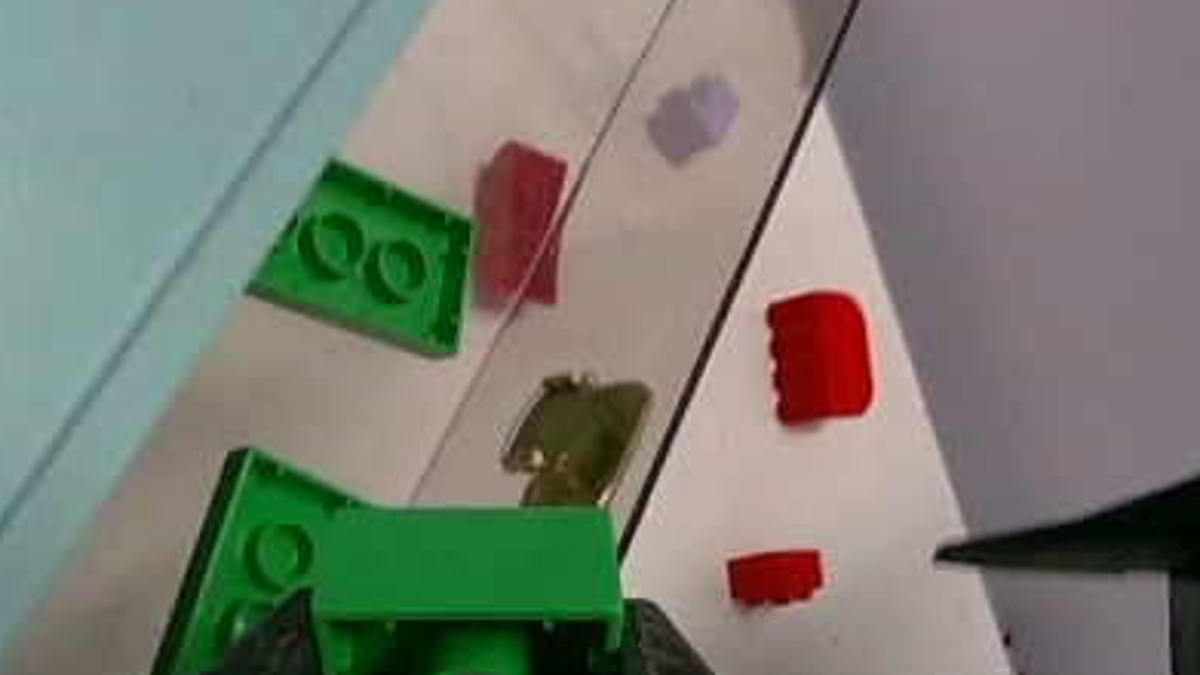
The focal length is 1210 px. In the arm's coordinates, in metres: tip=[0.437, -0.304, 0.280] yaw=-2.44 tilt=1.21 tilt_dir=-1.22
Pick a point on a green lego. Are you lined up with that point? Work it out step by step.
Green lego: at (471, 627)
Going straight down, the gripper lands at: (477, 622)
Error right in the picture ≈ -0.012 m
Error up in the picture ≈ -0.002 m
Picture right, in the arm's axes = (cos(yaw), sin(yaw)) = (cos(-2.44), sin(-2.44)) = (-0.764, -0.645)
Picture up, in the arm's axes = (-sin(yaw), cos(yaw)) = (0.645, -0.764)
Move = error right × picture right + error up × picture up = -0.012 × (-0.764, -0.645) + (-0.002) × (0.645, -0.764) = (0.008, 0.009) m
Goal = tip + move = (0.437, -0.304) + (0.008, 0.009) = (0.445, -0.295) m
Length of the move = √(0.008² + 0.009²) = 0.012 m
Lined up (within 0.02 m)? 0.012 < 0.02, so yes
